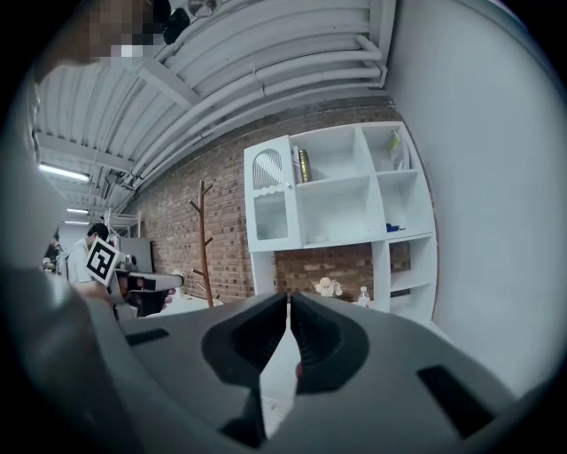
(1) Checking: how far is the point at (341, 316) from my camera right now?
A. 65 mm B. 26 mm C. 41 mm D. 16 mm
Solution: A
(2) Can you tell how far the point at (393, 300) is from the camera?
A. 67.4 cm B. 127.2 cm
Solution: A
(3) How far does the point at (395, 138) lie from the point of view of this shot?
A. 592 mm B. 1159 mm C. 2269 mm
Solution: A
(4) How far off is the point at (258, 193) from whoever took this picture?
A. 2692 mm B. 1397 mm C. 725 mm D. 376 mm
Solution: C
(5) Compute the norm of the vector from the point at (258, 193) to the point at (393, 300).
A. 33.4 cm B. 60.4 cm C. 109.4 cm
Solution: C
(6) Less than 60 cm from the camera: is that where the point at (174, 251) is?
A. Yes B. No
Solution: B
